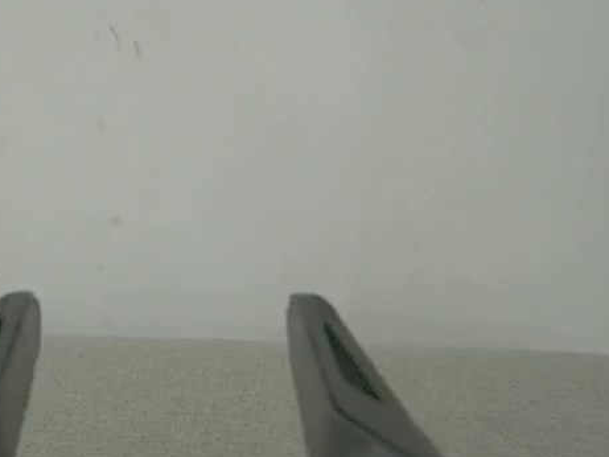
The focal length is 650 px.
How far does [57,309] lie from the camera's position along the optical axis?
1.977 feet

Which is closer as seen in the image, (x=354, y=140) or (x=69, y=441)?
(x=69, y=441)

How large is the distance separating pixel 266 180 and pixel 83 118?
0.542ft

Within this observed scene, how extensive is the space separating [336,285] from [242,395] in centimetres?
24.1

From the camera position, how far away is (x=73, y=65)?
1.677 feet

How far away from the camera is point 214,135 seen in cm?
54.8

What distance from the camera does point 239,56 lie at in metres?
0.523

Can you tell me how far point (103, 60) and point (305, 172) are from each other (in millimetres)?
194

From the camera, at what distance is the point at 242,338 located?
63.4 cm

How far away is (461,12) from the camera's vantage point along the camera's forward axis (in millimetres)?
527

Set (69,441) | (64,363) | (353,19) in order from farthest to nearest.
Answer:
(353,19) → (64,363) → (69,441)

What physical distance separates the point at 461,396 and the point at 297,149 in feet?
0.786

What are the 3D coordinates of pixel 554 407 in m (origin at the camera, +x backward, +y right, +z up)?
(-0.425, 0.145, -0.107)

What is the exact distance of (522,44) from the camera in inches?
21.36

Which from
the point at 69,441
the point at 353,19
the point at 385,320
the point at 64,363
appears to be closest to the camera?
the point at 69,441

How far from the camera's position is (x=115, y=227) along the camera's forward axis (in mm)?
575

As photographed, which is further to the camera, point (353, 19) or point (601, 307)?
point (601, 307)

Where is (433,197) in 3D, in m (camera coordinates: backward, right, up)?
(-0.592, 0.106, 0.026)

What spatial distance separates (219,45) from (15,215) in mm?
242

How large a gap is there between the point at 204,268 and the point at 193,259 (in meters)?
0.013

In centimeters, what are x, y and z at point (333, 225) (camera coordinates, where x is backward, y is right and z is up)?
(-59.4, 2.3, 0.3)

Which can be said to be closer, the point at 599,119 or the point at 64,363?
the point at 64,363

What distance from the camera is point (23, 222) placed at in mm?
566
